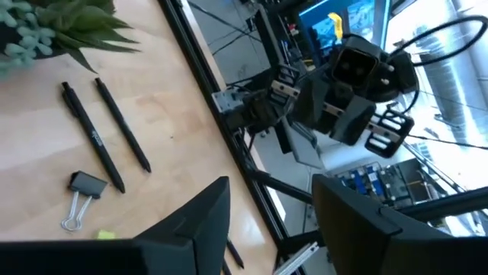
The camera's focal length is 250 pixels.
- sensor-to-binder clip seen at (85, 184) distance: 25.1 centimetres
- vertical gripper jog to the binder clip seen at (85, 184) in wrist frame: 7.3 centimetres down
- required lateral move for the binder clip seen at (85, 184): left
